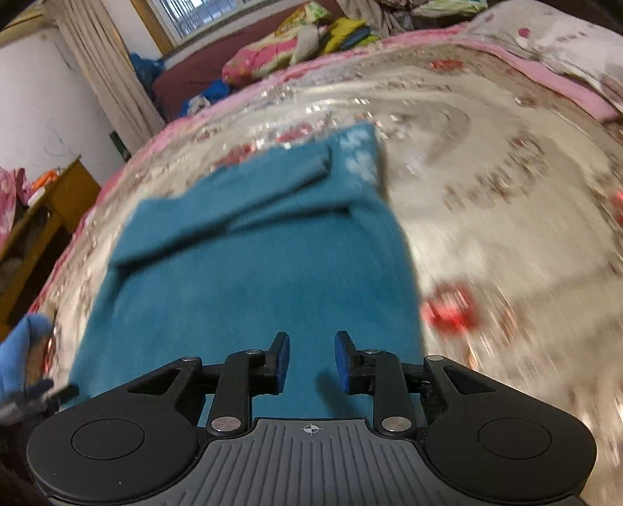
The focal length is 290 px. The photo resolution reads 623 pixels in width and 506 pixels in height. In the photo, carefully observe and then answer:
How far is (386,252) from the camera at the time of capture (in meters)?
0.222

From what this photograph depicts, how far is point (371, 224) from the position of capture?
0.792ft

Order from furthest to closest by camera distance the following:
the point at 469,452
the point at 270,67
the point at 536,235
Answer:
the point at 270,67 > the point at 536,235 > the point at 469,452

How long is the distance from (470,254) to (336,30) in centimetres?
185.0

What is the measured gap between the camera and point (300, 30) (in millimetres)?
1307

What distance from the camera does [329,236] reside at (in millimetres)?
261

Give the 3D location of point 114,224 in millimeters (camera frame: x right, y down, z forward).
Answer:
(-509, -115, 613)

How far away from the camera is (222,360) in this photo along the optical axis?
223mm

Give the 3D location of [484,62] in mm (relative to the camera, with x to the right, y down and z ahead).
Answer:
(428, -519, 492)

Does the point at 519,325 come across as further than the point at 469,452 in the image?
Yes

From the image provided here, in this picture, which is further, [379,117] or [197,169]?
[197,169]

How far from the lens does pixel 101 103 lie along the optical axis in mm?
1646

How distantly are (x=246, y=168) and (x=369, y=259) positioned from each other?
27.8 centimetres

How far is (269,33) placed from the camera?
149.6cm

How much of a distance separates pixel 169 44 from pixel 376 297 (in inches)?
107.17

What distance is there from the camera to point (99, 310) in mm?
326

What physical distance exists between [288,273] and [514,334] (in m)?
0.192
